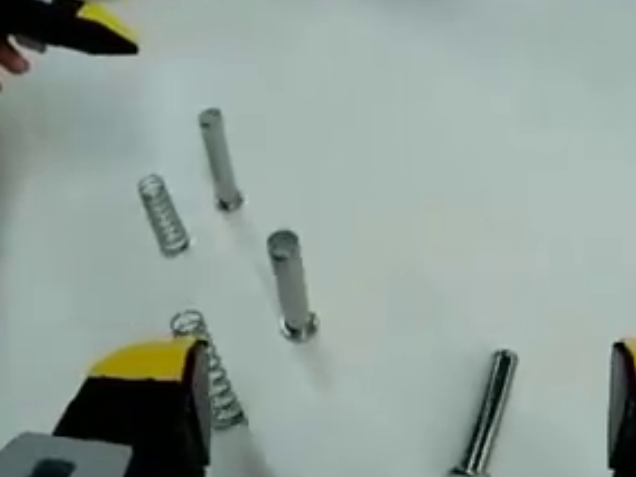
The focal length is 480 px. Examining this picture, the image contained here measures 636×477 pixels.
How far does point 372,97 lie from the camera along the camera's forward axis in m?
0.328

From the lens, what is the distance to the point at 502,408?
16.8 centimetres

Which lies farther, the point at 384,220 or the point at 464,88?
the point at 464,88

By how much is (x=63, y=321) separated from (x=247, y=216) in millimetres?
115

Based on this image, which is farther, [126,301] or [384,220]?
[384,220]

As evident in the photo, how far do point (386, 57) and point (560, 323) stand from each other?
0.266 meters

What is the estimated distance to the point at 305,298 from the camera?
18.9 centimetres

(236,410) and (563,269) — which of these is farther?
(563,269)

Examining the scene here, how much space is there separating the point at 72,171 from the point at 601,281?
1.059 feet

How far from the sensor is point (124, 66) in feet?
1.264

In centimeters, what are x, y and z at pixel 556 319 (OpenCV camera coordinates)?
(10.6, 4.1, 19.7)

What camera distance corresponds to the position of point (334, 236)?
24.3 centimetres

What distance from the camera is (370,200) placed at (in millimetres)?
258

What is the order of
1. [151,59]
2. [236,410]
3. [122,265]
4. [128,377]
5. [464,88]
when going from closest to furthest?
1. [128,377]
2. [236,410]
3. [122,265]
4. [464,88]
5. [151,59]

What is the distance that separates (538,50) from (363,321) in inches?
12.61

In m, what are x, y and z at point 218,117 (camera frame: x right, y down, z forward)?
(-0.049, -0.056, 0.220)

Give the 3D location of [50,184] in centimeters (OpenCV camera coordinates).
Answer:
(-18.0, -2.7, 28.1)

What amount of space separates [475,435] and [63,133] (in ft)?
1.091

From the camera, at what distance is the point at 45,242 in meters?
0.247

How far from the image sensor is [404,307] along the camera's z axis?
21.1cm

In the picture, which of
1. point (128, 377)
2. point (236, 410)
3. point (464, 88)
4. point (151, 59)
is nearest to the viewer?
point (128, 377)

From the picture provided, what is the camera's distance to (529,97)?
12.65 inches

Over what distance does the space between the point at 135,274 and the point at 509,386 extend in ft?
0.594
